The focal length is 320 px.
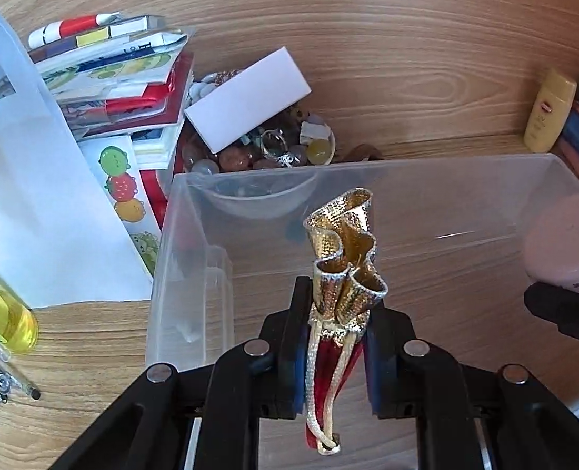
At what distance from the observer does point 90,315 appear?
0.198 m

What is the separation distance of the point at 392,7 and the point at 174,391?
27.8 centimetres

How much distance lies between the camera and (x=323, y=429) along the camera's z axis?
0.310 ft

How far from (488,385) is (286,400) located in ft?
0.160

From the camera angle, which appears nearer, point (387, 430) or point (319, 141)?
point (387, 430)

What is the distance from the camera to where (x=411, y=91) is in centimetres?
26.4

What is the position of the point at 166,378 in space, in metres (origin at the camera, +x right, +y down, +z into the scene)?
(-0.031, 0.036, 0.071)

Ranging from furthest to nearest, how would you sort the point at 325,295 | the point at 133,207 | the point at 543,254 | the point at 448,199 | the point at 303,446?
the point at 448,199, the point at 133,207, the point at 303,446, the point at 543,254, the point at 325,295

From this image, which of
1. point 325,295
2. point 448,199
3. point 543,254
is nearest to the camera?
point 325,295

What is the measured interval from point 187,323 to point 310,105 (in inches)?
7.97

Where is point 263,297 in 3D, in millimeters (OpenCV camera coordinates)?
(-17, 40, 204)

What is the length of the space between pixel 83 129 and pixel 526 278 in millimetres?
292

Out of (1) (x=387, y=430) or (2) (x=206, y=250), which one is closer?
(1) (x=387, y=430)

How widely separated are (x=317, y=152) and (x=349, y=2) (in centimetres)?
12.5

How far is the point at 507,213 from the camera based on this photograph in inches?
8.37

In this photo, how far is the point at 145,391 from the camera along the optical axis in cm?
6.5

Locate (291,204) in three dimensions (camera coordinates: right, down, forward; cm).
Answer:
(0.1, -1.9, 20.0)

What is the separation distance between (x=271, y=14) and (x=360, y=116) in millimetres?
125

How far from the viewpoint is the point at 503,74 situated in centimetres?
25.8

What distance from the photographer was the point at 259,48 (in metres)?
0.218

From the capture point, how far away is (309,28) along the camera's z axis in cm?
21.1

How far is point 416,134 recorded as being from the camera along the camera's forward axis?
0.989ft

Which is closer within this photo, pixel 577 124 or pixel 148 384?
pixel 148 384
